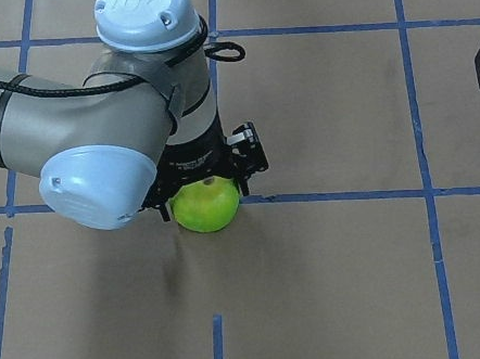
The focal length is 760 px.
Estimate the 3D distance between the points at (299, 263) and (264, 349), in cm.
10.7
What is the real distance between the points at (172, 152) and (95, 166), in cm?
17.2
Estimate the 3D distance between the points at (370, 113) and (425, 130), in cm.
6.7
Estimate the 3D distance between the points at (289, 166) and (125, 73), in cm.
37.7
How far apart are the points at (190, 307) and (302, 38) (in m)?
0.385
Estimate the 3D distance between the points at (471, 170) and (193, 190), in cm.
32.9
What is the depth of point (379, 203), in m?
0.871
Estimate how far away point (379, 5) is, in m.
0.987
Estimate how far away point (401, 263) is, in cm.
84.1
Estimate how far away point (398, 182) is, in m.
0.879
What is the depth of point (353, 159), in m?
0.897
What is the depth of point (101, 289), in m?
0.844
